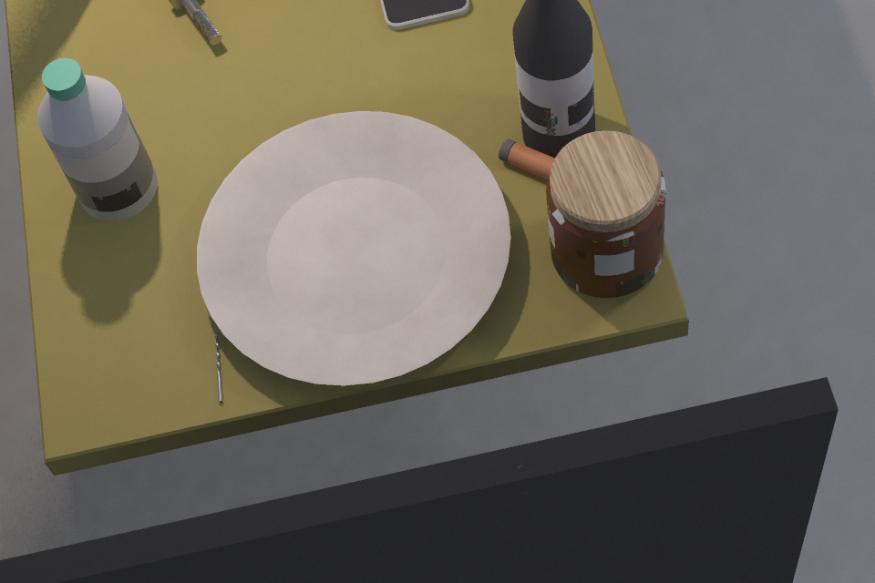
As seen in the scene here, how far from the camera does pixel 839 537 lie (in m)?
1.839

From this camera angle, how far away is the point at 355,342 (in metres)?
1.300

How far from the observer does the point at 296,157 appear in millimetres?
1379

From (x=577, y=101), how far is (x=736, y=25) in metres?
0.946

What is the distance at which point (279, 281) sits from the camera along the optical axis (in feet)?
4.383

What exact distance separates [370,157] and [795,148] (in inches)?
34.16

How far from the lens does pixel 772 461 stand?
0.948 m

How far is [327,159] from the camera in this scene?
1.380 meters

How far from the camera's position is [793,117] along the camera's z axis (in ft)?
6.908

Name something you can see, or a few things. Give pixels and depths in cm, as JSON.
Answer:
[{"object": "jar", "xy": [606, 214], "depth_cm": 120.9}]

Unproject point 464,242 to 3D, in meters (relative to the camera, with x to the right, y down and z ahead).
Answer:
(0.021, -0.039, 1.330)

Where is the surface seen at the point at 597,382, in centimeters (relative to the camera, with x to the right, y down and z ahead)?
(18.7, 10.6, 195.8)

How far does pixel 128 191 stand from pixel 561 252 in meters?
0.358

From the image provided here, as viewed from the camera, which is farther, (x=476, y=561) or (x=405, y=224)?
(x=405, y=224)

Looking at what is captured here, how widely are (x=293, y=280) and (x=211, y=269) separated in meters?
0.065

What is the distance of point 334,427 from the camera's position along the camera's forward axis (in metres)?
1.964

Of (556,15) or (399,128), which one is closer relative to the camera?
(556,15)

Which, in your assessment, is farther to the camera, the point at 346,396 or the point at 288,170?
the point at 288,170
